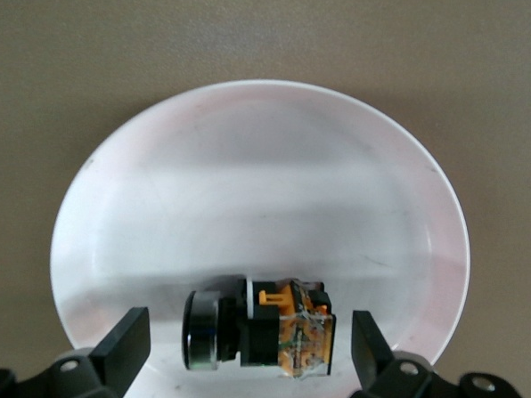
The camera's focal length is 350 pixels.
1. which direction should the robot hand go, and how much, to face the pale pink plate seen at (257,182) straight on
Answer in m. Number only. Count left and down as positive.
[-0.002, -0.065]
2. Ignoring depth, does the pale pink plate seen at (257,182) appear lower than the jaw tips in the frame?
no
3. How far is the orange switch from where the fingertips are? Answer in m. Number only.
0.018
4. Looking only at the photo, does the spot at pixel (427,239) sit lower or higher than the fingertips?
higher
